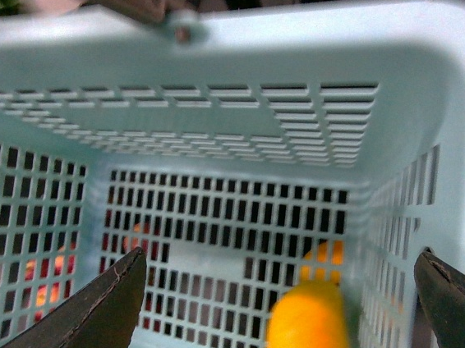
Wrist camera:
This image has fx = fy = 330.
Is it an upward or downward move in the gripper's image to point at the mango at [308, 332]? Tell me briefly. Should be down.
Needed: the hand-frame displacement taking the fingertips to the basket at [237, 110]. Tell me briefly. It's 0.7 inches left, 0.5 inches up and 4.6 inches forward.
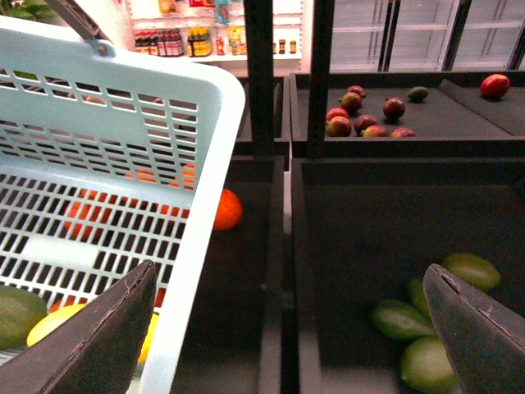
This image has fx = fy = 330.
Is it an upward or downward move in the gripper's image to point at the avocado at [14, 317]? Tell me briefly. Should be down.
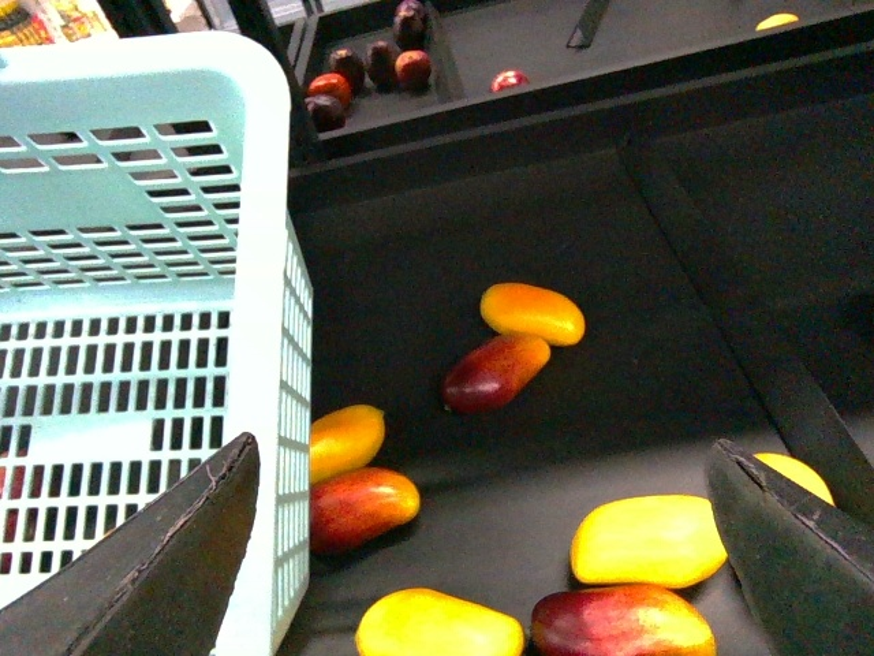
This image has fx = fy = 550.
Is it an upward or downward move in the gripper's image to point at the basket at [138, 96]? Tell me briefly. Should be up.
